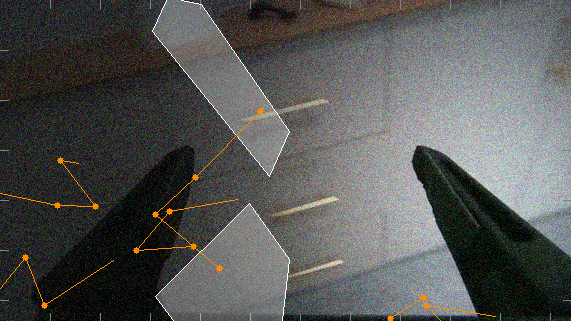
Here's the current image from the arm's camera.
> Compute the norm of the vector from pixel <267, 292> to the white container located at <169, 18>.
About 0.723 m.
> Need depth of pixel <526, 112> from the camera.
About 0.669 m.
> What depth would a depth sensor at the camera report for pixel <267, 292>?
About 0.833 m.
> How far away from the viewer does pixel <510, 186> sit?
About 0.815 m.
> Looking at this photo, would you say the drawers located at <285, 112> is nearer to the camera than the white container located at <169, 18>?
No.
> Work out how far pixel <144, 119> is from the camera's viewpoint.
About 0.477 m.
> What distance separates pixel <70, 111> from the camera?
About 0.443 m.
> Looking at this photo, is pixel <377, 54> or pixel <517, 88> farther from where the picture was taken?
Pixel <517, 88>.
